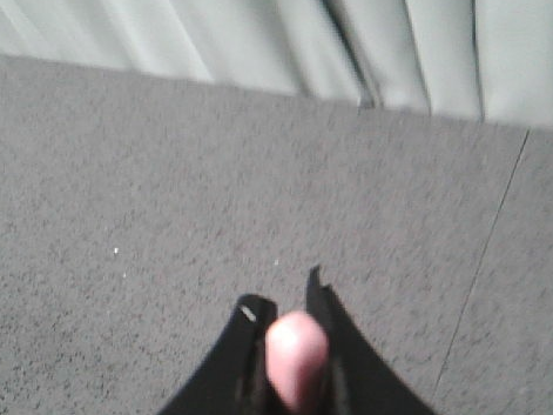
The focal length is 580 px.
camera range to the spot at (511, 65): 47 centimeters
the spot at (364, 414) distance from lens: 7 centimeters
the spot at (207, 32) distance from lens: 61 centimeters
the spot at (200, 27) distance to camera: 61 centimeters
